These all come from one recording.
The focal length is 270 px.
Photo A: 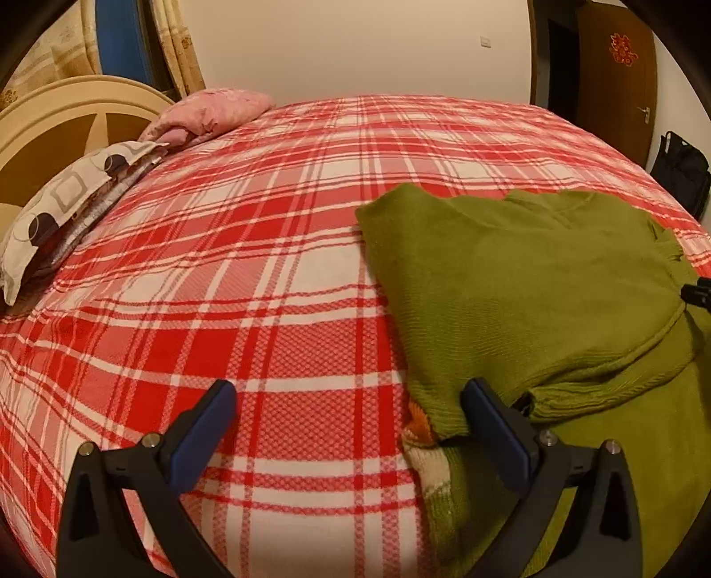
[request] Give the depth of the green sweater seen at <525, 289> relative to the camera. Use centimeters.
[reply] Its depth is about 12.0 centimetres.
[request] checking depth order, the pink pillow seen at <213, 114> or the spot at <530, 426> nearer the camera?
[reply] Should be the spot at <530, 426>.
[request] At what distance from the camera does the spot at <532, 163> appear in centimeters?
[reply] Close to 29.6 centimetres.
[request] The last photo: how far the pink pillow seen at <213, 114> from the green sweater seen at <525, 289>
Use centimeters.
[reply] Close to 94.5 centimetres.
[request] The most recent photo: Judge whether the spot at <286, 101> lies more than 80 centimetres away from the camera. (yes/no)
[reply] Yes.
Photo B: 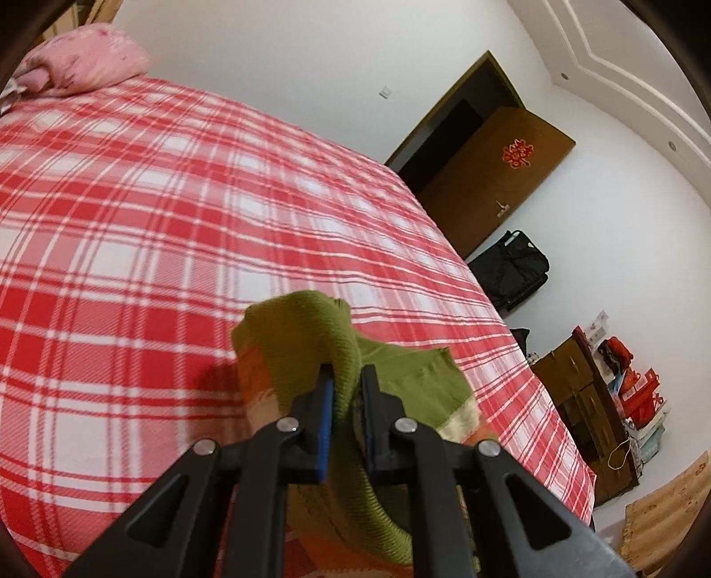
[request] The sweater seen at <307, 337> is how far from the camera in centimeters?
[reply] Maybe 12.7 centimetres.
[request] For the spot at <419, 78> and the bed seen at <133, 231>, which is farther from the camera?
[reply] The spot at <419, 78> lies farther out.
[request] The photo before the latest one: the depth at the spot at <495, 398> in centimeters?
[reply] That's 8.5 centimetres.
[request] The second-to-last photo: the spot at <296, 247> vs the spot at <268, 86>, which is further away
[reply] The spot at <268, 86> is further.
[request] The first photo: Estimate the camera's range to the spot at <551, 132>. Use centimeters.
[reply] It's roughly 47.3 centimetres from the lens.
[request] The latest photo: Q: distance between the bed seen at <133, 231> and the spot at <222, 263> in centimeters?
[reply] Roughly 11.3 centimetres.
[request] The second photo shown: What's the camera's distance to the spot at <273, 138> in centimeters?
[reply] The spot at <273, 138> sits about 66.3 centimetres away.
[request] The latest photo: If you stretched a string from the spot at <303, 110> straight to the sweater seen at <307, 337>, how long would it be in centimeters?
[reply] Best guess: 198.2 centimetres.
